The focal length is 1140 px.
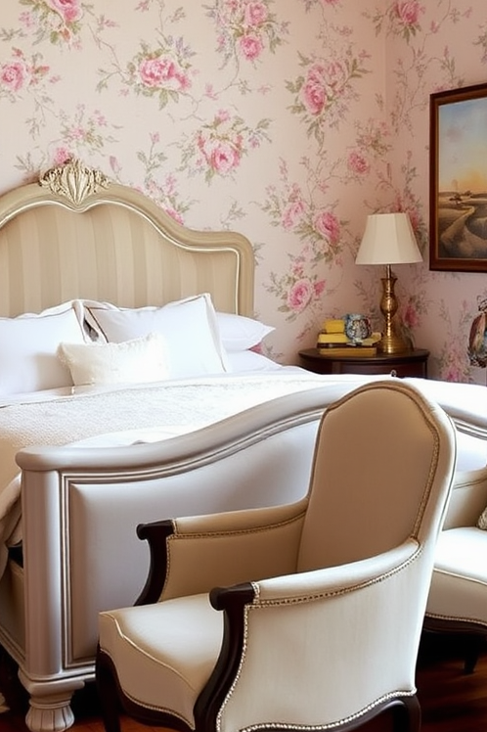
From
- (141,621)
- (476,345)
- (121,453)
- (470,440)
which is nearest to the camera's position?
(141,621)

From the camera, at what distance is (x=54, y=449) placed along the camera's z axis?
292 centimetres

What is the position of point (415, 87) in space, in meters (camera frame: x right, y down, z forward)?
(0.82, -1.32, 5.40)

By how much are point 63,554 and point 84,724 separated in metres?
0.48

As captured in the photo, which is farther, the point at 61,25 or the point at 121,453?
the point at 61,25

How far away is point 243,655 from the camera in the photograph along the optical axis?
2253 millimetres

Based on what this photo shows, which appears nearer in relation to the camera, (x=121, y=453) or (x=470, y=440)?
(x=121, y=453)

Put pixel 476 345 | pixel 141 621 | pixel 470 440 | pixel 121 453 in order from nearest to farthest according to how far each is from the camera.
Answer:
pixel 141 621 → pixel 121 453 → pixel 470 440 → pixel 476 345

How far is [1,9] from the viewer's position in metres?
4.75

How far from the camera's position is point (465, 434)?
3568mm

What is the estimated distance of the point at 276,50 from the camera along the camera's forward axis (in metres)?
5.32

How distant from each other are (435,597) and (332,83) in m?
3.20

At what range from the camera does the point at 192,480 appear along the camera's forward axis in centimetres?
312

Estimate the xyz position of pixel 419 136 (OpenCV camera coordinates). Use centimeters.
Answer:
(83, -109, 540)

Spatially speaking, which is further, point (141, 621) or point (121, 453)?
point (121, 453)

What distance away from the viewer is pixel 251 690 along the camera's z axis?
2288 mm

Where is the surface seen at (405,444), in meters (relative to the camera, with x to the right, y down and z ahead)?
(0.37, 0.18, 2.62)

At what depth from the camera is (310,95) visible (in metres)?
5.43

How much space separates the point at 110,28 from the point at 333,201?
4.48 ft

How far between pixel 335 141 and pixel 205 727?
12.4 ft

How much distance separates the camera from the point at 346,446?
2795mm

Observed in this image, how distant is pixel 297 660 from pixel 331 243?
11.4ft

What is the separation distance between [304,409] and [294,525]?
16.5 inches
